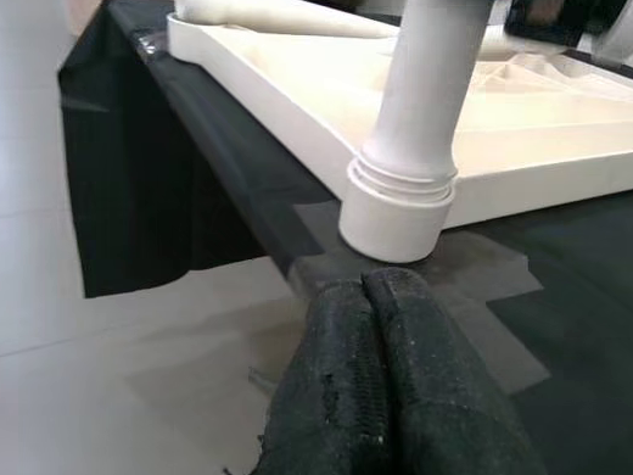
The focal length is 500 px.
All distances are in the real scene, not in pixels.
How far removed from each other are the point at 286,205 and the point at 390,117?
0.086 meters

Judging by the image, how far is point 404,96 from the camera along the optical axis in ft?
0.652

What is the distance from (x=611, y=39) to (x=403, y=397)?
150 mm

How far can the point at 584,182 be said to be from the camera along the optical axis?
0.302 m

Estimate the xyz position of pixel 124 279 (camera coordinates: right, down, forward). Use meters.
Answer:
(-0.322, 0.072, 0.840)

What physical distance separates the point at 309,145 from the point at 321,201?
3.8 centimetres

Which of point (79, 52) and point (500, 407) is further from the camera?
point (79, 52)

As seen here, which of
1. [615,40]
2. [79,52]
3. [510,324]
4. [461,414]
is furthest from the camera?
[79,52]

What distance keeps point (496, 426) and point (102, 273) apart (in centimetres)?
84.5

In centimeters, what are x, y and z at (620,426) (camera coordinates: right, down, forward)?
(10.9, 6.8, 16.9)

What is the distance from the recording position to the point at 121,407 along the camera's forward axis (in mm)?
864

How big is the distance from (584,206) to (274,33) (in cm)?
30.6

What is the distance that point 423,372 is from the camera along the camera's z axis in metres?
0.064

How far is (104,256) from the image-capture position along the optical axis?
797 millimetres

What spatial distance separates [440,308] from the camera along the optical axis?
7.8cm

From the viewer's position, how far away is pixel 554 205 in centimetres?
29.8

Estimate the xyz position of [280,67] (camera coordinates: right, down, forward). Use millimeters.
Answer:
(-30, -145, 423)

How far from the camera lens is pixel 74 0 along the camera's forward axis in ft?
3.656

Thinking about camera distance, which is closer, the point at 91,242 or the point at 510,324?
the point at 510,324

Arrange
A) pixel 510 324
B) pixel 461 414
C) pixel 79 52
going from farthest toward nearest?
pixel 79 52 > pixel 510 324 > pixel 461 414

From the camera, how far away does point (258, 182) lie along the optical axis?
29.0 centimetres

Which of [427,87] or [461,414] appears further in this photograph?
[427,87]
